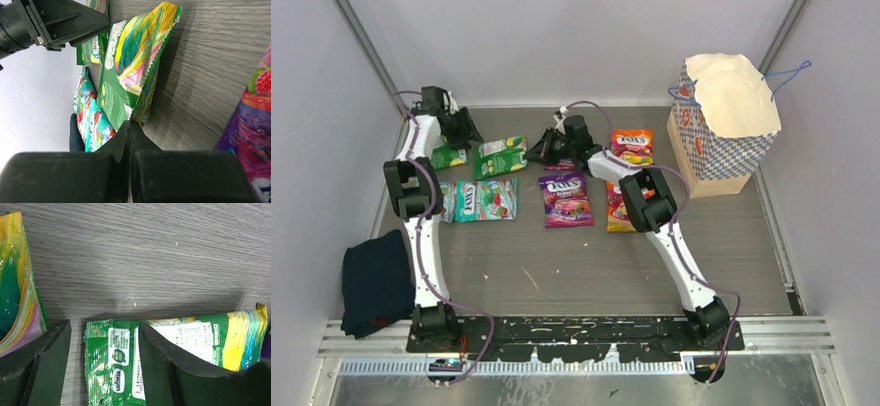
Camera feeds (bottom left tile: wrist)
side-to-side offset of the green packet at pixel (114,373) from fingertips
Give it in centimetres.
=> 0.8 cm to the right.
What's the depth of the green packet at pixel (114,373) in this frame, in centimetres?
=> About 15.6 cm.
